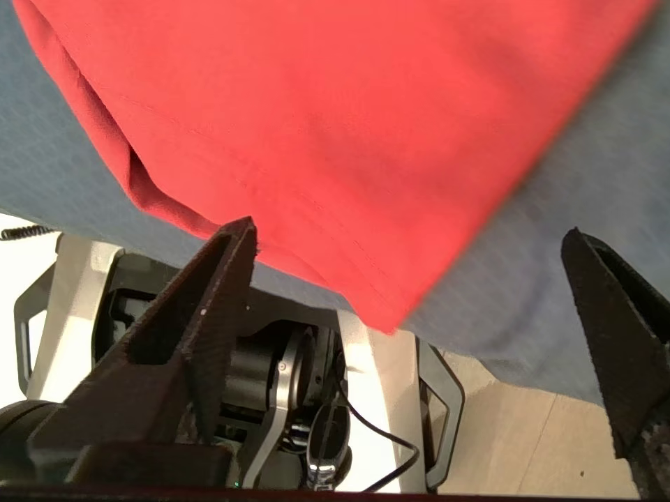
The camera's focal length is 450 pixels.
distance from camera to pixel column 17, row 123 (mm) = 159
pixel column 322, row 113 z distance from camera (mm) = 124
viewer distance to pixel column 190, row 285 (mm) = 90
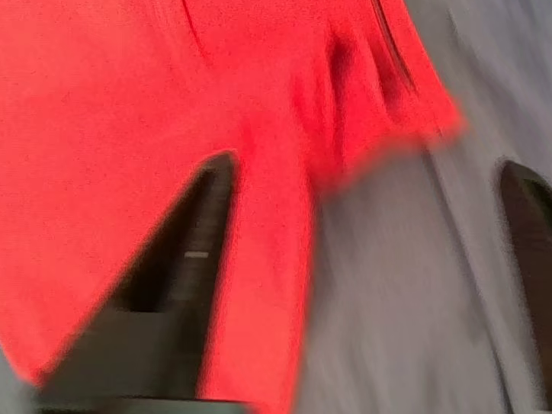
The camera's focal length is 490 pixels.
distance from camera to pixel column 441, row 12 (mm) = 186
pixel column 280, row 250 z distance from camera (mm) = 209
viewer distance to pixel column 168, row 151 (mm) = 221
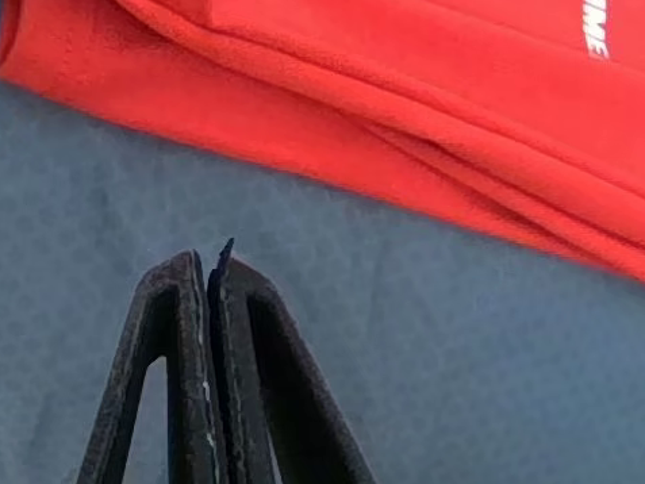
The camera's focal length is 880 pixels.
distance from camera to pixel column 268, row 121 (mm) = 267
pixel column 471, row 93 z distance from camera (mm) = 306
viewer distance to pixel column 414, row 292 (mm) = 308
